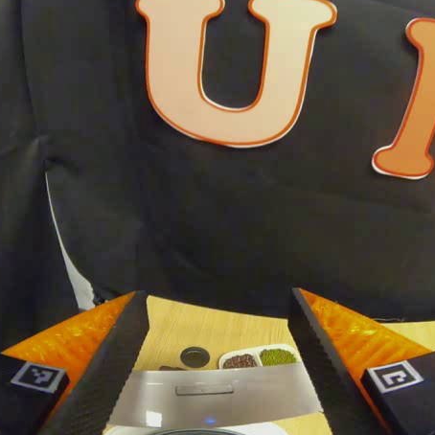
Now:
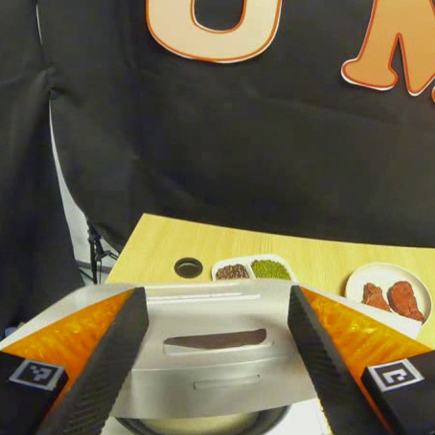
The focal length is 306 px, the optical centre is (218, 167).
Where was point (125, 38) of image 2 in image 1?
[126, 101]
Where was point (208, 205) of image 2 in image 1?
[217, 282]
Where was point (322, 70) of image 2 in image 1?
[350, 157]
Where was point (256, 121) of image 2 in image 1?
[272, 208]
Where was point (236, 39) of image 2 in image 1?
[252, 120]
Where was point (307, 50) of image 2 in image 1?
[333, 132]
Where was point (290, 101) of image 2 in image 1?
[312, 189]
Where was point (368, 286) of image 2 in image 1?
hidden
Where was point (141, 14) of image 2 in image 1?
[141, 82]
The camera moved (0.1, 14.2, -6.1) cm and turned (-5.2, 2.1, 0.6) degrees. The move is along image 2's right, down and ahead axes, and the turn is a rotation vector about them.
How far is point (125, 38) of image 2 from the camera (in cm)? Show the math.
Match in image 1: (126, 101)
Lens distortion: too large to triangulate
Estimated depth ≈ 59.8 cm
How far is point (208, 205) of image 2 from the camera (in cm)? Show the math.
Match in image 1: (217, 282)
Lens distortion: too large to triangulate
Estimated depth ≈ 78.3 cm
